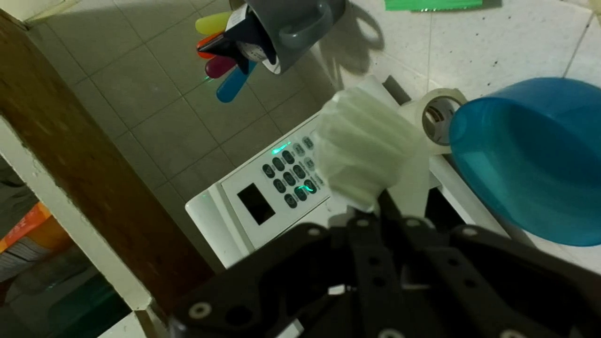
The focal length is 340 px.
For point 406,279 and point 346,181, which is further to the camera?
point 346,181

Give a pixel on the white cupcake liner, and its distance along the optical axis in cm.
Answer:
[361, 145], 15.4 cm

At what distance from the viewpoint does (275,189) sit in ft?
1.12

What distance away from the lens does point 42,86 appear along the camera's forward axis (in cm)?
48.3

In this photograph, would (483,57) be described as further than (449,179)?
No

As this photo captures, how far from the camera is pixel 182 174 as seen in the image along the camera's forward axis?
2.115 ft

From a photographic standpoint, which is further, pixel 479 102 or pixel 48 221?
pixel 48 221

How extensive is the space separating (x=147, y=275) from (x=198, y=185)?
0.29 m

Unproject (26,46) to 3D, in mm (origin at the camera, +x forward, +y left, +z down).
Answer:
(533, 429, -191)

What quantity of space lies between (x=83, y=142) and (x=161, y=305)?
0.898 feet

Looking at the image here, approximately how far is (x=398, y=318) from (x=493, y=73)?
9.64 inches

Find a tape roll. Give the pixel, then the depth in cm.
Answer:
[439, 120], 30.4 cm

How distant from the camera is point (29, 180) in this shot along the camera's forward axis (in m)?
0.33

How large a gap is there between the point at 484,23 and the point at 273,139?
1.557 feet

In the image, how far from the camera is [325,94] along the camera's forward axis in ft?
1.97

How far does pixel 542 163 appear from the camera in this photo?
24.8cm

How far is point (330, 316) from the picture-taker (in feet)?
0.28

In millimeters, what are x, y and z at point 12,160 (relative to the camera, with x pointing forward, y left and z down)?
(322, 271, -9)

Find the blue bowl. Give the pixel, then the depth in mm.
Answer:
[530, 164], 254 mm

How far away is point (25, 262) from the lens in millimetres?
385
